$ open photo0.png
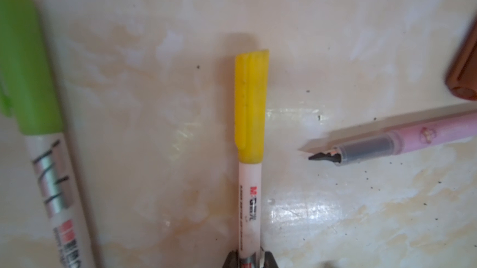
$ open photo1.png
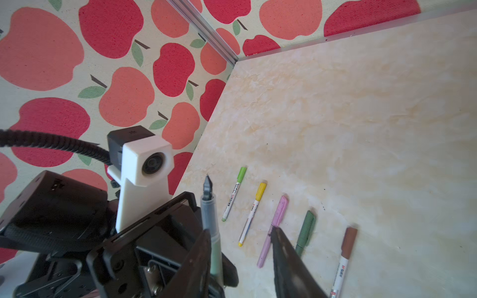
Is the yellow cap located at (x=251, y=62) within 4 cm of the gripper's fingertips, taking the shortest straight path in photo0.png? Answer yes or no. No.
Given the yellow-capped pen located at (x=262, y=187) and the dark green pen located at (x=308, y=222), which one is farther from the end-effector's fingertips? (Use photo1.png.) yellow-capped pen
